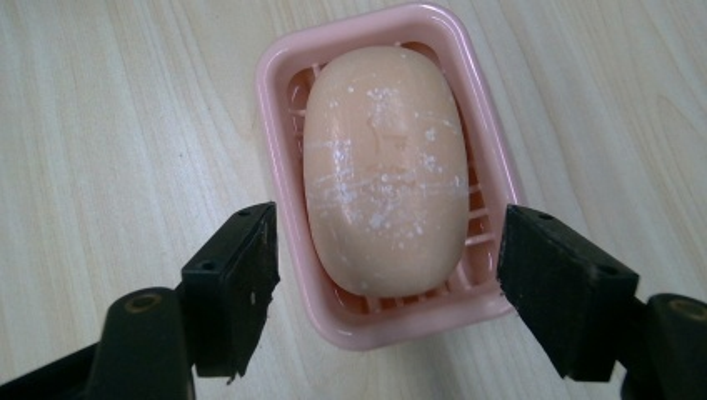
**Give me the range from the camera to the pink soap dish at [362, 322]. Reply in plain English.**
Somewhere near 13.0 centimetres.

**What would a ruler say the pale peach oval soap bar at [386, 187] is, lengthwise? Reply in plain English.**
I'd guess 8.9 centimetres.

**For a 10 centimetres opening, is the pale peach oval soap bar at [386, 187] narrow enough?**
Yep.

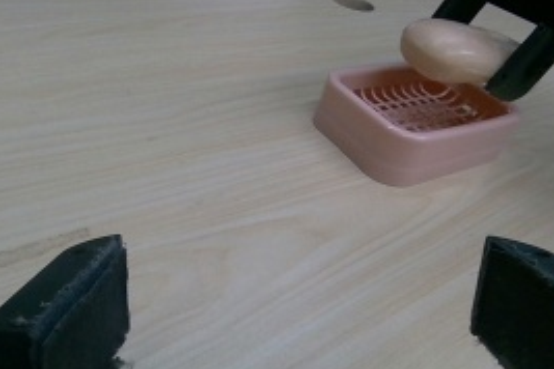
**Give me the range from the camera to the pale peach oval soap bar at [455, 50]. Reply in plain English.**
Somewhere near 24.8 centimetres.

